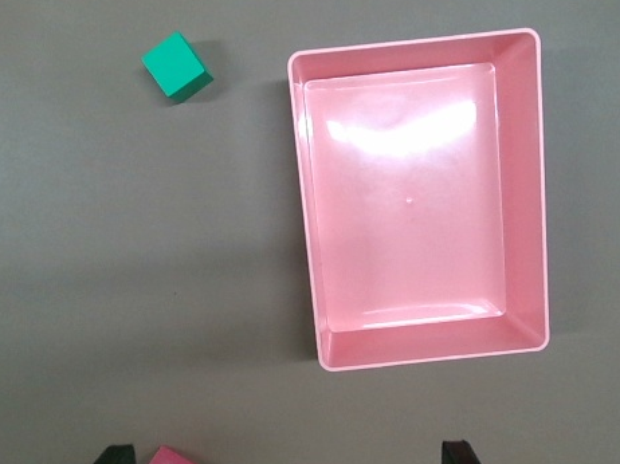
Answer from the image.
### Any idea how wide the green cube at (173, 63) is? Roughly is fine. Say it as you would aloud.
fifty millimetres

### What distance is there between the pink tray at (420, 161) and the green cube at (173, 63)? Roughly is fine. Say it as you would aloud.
two hundred eighty-nine millimetres

